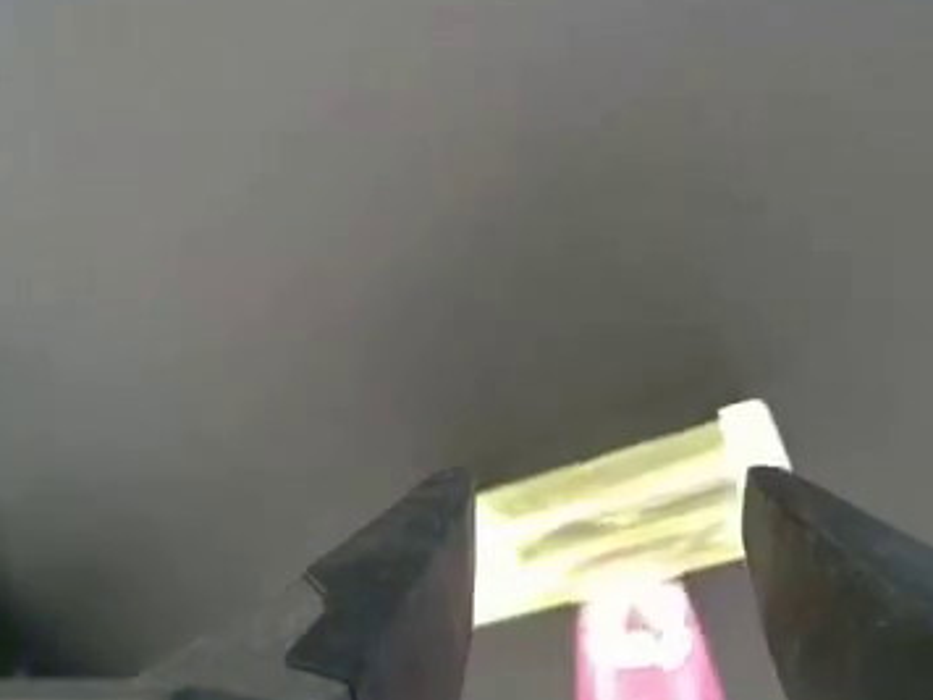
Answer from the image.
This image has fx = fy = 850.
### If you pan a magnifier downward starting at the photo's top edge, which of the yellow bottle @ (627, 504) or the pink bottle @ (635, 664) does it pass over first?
The yellow bottle

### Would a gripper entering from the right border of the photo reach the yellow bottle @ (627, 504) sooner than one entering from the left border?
Yes

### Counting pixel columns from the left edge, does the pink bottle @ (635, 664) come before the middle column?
No

